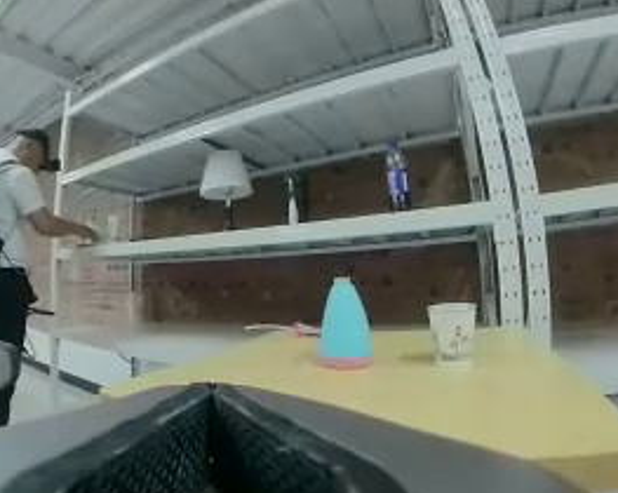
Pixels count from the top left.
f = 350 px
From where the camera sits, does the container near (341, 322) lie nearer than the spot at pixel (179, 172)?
yes

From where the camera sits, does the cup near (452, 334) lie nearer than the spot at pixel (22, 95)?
yes

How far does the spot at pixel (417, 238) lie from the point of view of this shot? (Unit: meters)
around 1.544 m

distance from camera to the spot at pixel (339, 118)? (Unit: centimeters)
around 129.4 cm

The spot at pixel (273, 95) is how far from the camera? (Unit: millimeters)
around 1817 mm

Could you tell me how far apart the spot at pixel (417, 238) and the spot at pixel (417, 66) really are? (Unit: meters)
around 0.780 m

